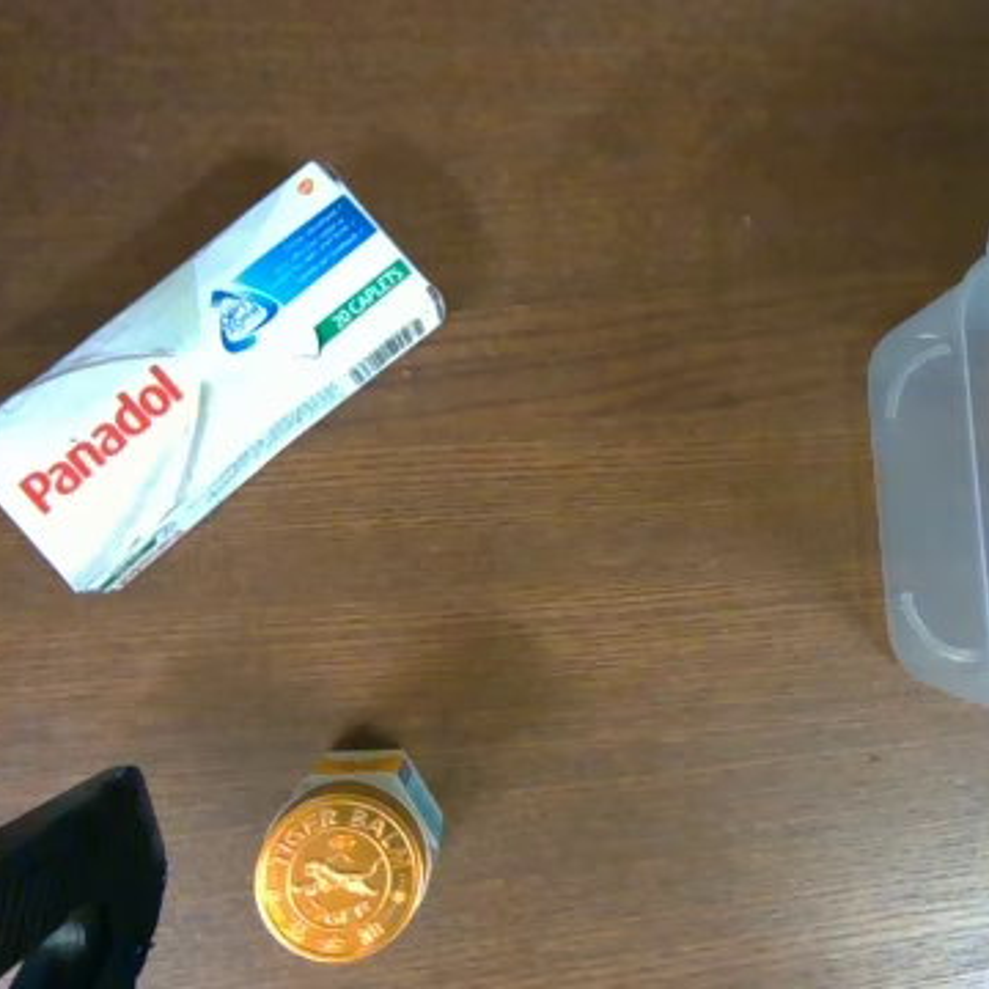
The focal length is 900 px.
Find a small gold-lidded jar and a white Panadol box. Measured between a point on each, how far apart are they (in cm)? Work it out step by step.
Small gold-lidded jar: at (350, 850), depth ≈ 20.4 cm
White Panadol box: at (111, 454), depth ≈ 22.6 cm
Gap across the image ≈ 11.4 cm
Depth gap = 22.6 - 20.4 = 2.2 cm
Total distance = √(gap across the image² + depth gap²) = √(11.4² + 2.2²) = 11.6 cm
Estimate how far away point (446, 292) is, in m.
0.270
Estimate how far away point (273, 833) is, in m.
0.205
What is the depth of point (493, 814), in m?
0.260
